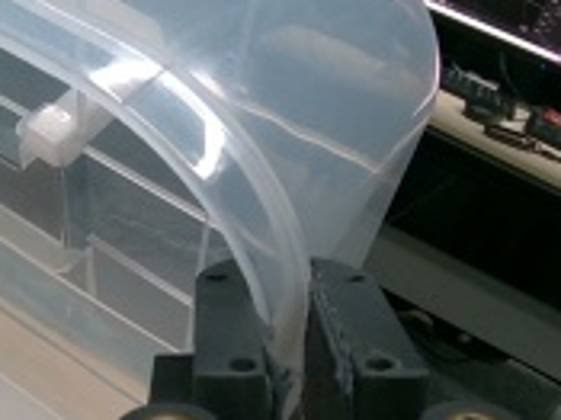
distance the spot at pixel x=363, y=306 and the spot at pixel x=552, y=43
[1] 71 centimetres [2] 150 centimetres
[2]
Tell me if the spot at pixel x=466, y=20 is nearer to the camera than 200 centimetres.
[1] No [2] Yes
[2]
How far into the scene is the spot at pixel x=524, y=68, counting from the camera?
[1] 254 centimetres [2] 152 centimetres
[2]
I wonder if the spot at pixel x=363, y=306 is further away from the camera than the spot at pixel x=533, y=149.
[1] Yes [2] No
[2]
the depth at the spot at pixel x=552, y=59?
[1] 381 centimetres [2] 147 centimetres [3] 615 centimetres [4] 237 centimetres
[2]
